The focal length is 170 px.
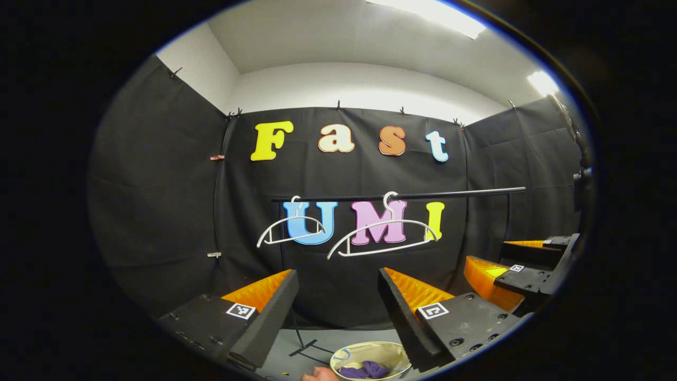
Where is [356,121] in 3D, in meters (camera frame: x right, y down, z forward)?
(0.138, -0.576, 1.121)

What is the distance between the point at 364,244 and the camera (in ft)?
3.023

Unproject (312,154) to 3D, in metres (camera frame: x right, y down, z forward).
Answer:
(-0.158, -0.271, 1.048)

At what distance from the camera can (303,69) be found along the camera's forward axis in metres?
1.425

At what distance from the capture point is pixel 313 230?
0.958 metres

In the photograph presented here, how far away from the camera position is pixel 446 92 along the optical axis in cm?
134.1

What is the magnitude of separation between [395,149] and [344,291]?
3.661ft

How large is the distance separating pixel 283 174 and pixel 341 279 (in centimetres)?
82.0

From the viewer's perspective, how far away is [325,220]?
37.73 inches

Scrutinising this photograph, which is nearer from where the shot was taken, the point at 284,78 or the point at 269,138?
the point at 269,138

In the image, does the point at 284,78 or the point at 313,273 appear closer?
the point at 313,273

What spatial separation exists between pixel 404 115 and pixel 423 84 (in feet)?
2.906

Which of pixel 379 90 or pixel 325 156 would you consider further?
pixel 379 90

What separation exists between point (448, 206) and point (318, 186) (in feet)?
2.996

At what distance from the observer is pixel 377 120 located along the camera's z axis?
112.6cm

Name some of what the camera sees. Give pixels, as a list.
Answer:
- round beige hamper [344,355]
- black rail [455,194]
- purple garment [365,369]

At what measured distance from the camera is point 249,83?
1.363m

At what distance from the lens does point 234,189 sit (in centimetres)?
95.9
